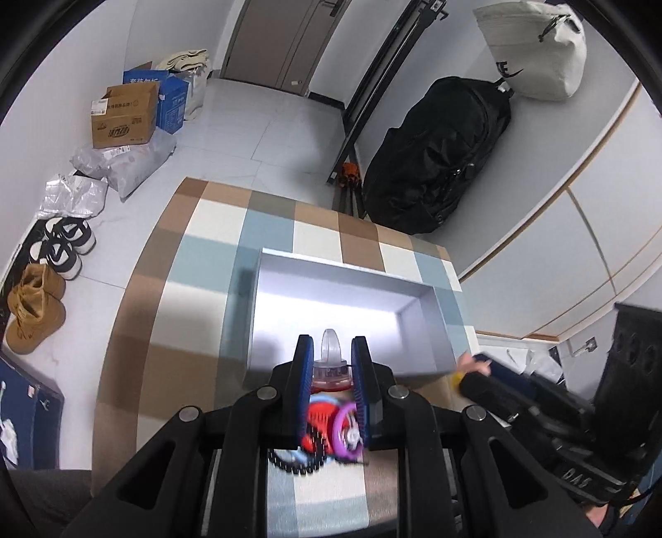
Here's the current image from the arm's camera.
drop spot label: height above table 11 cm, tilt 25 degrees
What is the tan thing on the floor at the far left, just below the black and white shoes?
It is a pair of tan shoes or short boots.
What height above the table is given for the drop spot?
The height above the table is given as 11 cm.
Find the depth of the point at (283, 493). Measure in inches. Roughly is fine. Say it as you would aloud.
Six inches
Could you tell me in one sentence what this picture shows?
A wide-angle view from a gripper shows its dark jaws over a checked table with an open box and a few small items, in a room with shoes, cardboard boxes and hanging bags.
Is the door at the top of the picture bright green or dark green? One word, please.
Brown
